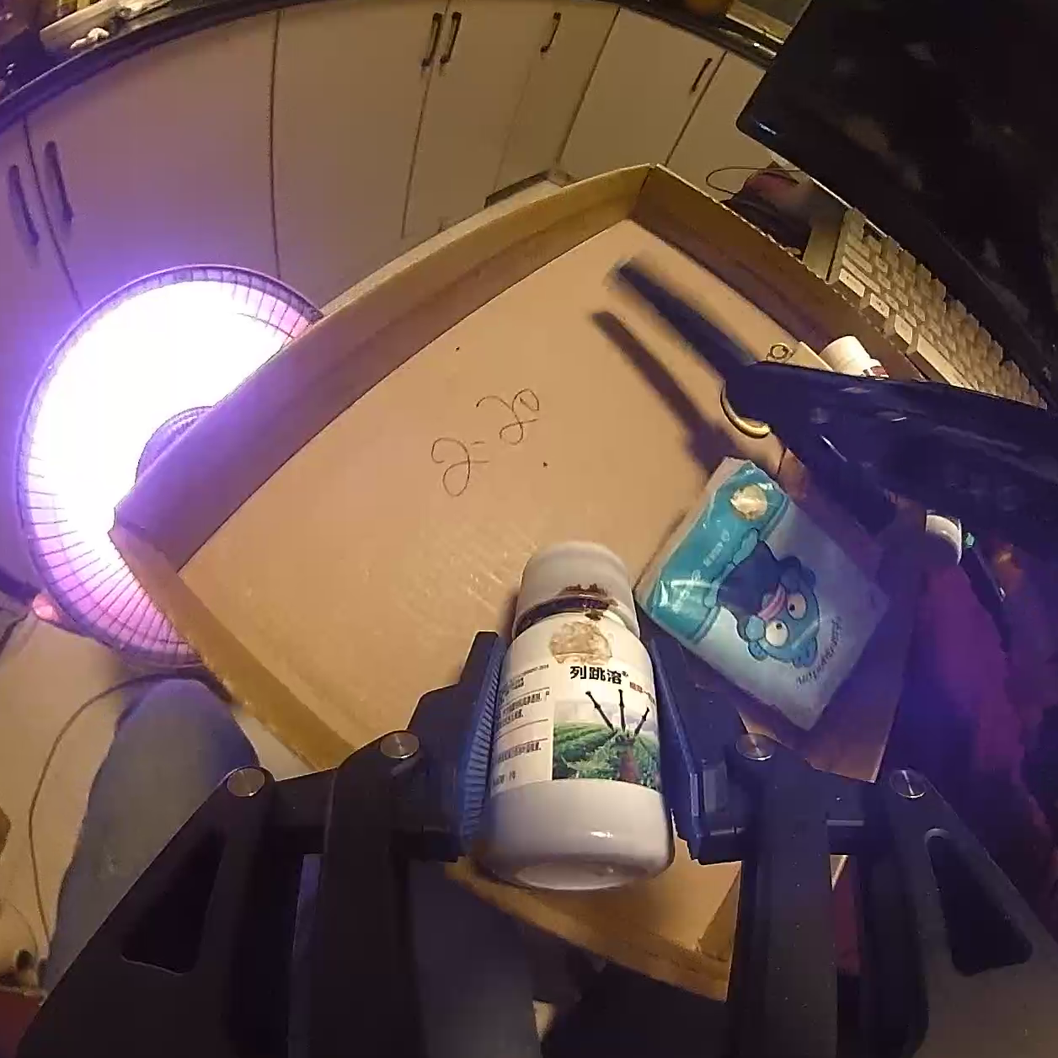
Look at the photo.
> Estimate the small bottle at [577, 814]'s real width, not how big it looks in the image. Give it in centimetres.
Approx. 3.0 centimetres.
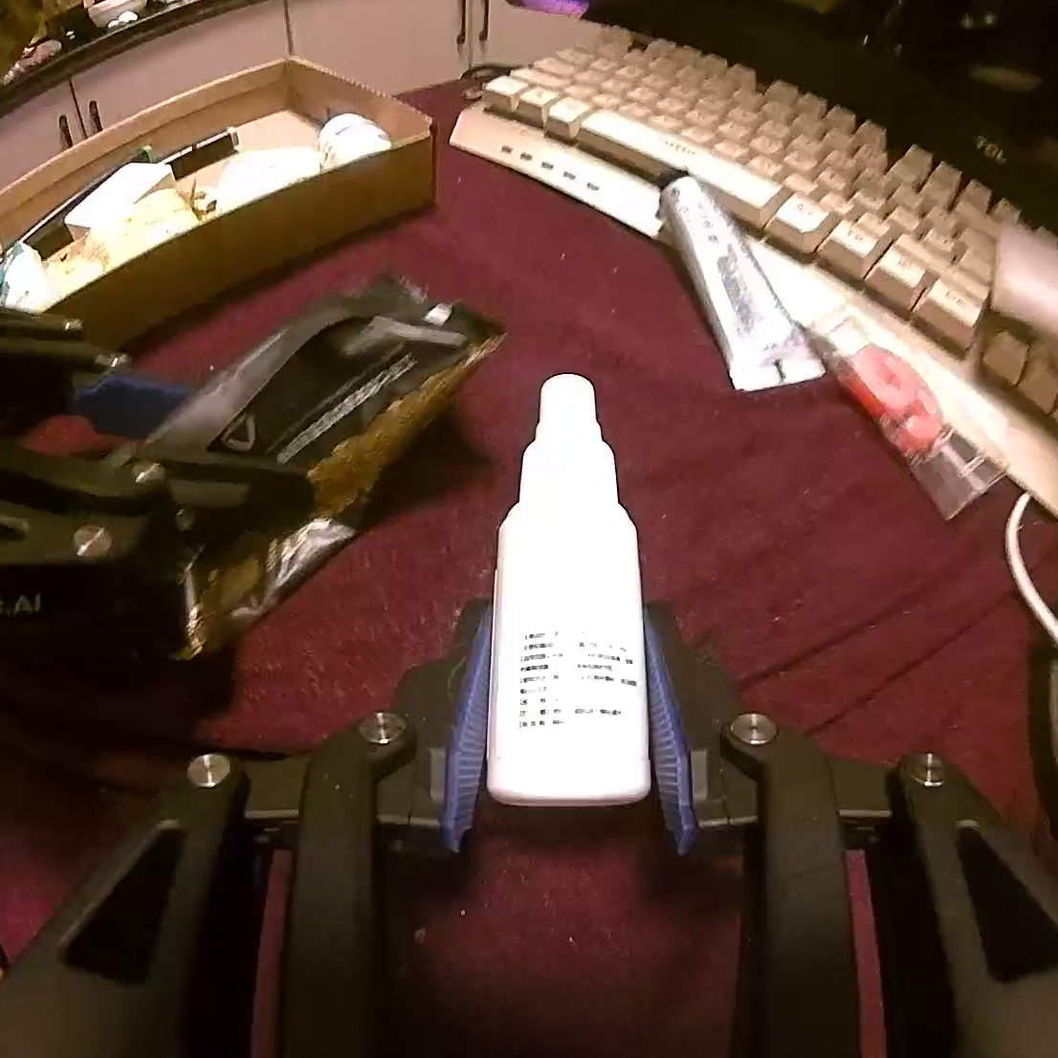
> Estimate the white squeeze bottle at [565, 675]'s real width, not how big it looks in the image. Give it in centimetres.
Approx. 2.7 centimetres.
